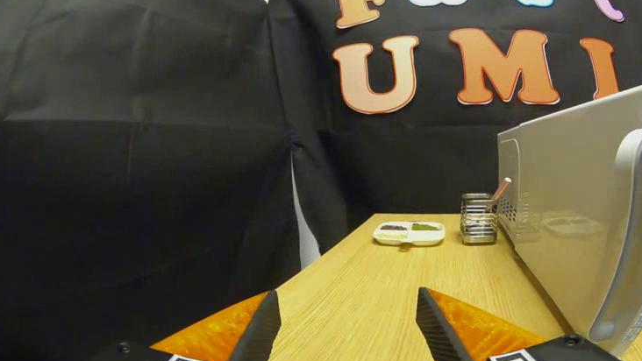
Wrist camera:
> Estimate how far from the lens the spot at pixel (509, 240) is. Round it. Use a full sentence.
The picture puts the spot at pixel (509, 240) at a depth of 48 cm.
> Report the depth value at the spot at pixel (106, 127). Round it. Use a full sentence.
The estimated depth of the spot at pixel (106, 127) from the camera is 43 cm.
> Checking: how far is the spot at pixel (366, 249) from my camera right now? Round it. Use a full sentence.
The camera sees the spot at pixel (366, 249) at a depth of 54 cm.
> How far back from the lens is the spot at pixel (441, 74)? Round it. Tell me briefly.
The depth of the spot at pixel (441, 74) is 78 cm.
> How much distance separates the camera from the spot at pixel (338, 219)? Round it. Use a full sentence.
The camera sees the spot at pixel (338, 219) at a depth of 112 cm.
> Depth estimate for the spot at pixel (232, 161), please. Round it. Use a full sentence.
The distance from the camera to the spot at pixel (232, 161) is 78 cm.
